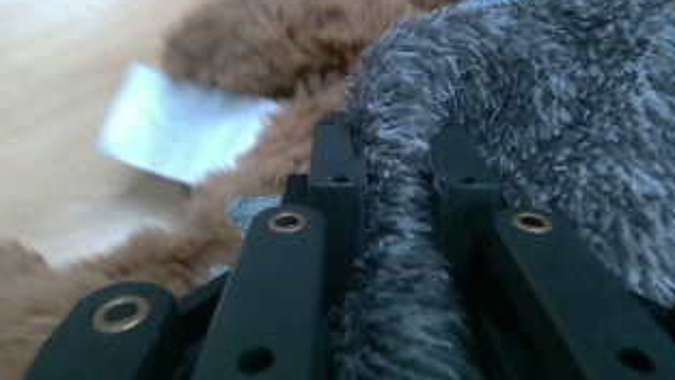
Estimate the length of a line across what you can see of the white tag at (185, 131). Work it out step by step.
Real size ≈ 4.0 cm
Edge pixels: (172, 177), (198, 86)
Size in the image = √((198 - 172)² + (177 - 86)²) = 95 px
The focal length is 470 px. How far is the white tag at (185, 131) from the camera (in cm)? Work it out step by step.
Distance = focal length · real size / size in the image = 470 · 4.0 / 95 = 19.8 cm
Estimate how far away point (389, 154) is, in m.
0.098
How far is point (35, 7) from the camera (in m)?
0.218
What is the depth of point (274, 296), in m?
0.061
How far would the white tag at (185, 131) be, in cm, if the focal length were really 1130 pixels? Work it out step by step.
Distance = focal length · real size / size in the image = 1130 · 4.0 / 95 = 47.6 cm
